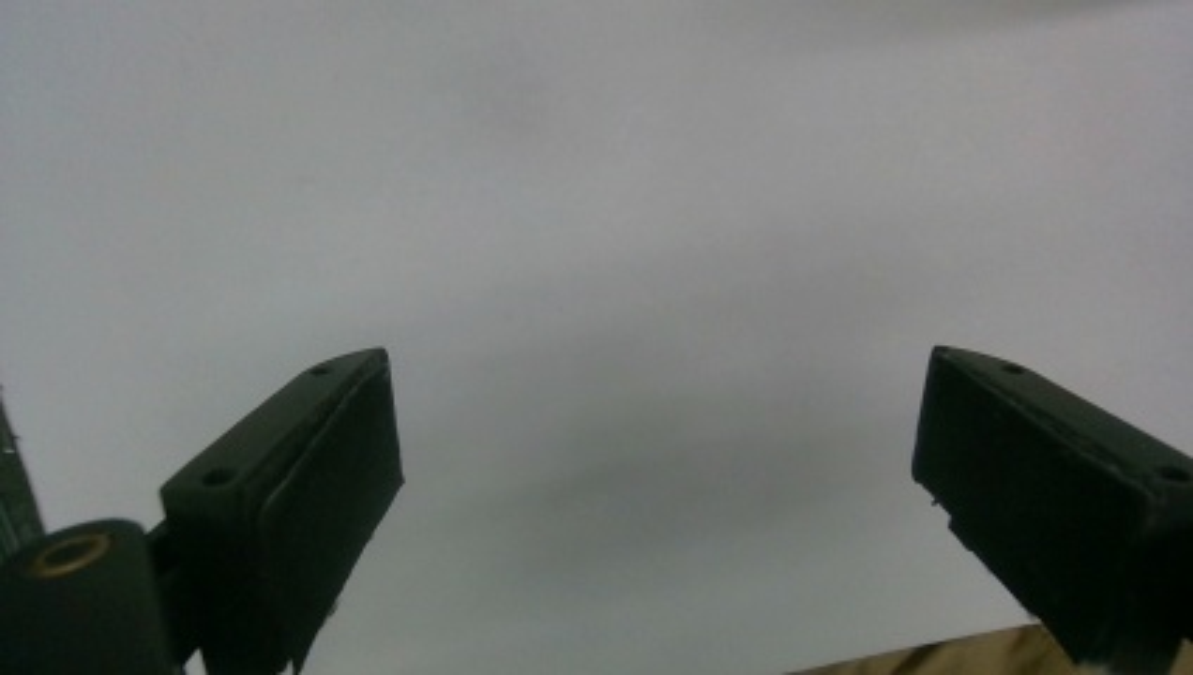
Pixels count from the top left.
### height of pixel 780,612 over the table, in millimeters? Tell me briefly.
Its height is 0 mm.

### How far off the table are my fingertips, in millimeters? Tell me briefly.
The tips are 73 mm up.

